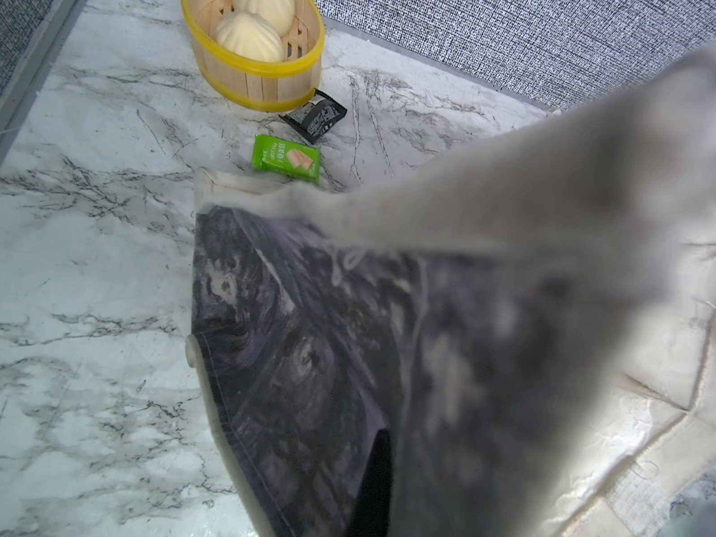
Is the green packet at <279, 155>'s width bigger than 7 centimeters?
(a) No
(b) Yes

(a)

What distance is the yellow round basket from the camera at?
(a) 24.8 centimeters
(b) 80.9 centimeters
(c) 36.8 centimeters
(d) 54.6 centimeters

(c)

